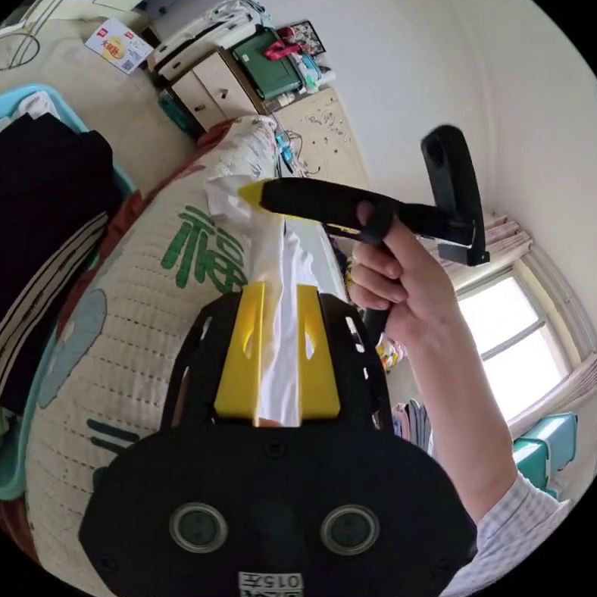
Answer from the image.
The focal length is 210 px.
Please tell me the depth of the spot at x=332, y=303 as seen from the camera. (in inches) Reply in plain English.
Looking through the camera, the spot at x=332, y=303 is about 4.3 inches away.
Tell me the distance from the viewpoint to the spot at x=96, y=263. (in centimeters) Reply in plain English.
The spot at x=96, y=263 appears at a camera distance of 21.8 centimeters.
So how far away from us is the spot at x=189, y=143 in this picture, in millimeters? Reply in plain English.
The spot at x=189, y=143 has a depth from the camera of 1033 millimeters.
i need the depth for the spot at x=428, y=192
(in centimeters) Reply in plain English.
Along the camera's viewing axis, the spot at x=428, y=192 is 215.3 centimeters out.
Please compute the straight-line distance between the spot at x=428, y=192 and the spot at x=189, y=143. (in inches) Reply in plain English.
The segment joining the spot at x=428, y=192 and the spot at x=189, y=143 has a length of 102.6 inches.
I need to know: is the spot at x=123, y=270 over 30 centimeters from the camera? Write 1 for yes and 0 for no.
0
